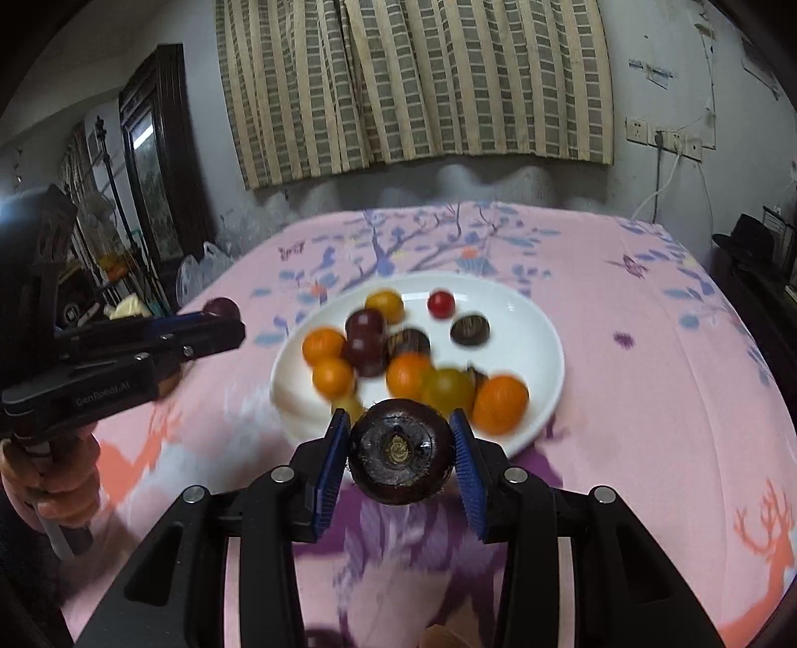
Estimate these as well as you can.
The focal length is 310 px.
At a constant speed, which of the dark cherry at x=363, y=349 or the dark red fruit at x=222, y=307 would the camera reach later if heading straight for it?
the dark cherry
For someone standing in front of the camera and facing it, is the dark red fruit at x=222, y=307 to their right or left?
right
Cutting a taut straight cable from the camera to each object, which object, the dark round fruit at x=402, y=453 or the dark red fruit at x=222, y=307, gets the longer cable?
the dark red fruit
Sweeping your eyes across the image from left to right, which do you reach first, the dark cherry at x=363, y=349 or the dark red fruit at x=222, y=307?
the dark red fruit
